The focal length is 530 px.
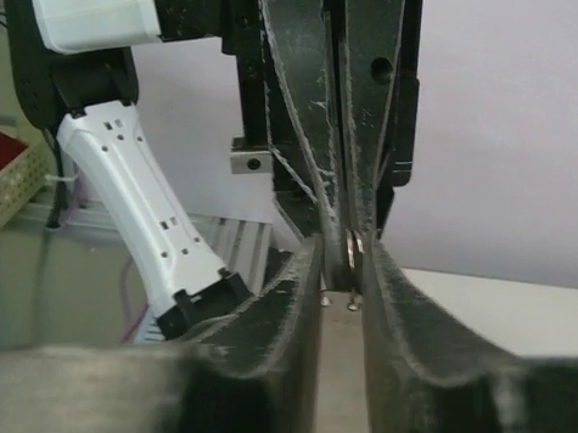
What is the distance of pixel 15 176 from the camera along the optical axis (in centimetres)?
74.3

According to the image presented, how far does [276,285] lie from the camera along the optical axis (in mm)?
109

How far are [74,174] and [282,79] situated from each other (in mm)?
649

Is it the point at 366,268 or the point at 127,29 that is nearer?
the point at 366,268

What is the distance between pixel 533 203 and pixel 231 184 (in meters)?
0.46

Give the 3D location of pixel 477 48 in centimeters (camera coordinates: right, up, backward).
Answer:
(24.3, 21.7, -64.3)

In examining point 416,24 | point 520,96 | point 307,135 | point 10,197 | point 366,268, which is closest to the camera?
point 366,268

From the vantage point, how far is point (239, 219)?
2.701ft

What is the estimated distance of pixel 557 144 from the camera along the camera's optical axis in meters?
0.71

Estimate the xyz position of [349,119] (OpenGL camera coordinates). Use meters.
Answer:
(0.020, 0.032, -0.171)

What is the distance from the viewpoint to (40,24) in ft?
1.44

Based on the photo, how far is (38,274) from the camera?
685 mm

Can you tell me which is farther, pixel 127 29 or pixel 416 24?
pixel 127 29

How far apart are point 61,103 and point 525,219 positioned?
0.65 meters

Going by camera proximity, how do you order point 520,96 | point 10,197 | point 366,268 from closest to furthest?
point 366,268 < point 520,96 < point 10,197

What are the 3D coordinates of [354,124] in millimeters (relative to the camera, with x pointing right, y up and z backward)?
(22, 30, -170)

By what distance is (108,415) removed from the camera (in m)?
0.03

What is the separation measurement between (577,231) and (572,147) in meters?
0.15

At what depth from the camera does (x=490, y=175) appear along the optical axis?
29.28 inches

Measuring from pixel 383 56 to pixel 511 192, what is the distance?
2.159ft

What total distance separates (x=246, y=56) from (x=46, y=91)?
0.33 meters

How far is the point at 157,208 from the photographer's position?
0.48 metres

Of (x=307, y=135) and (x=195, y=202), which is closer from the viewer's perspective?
(x=307, y=135)
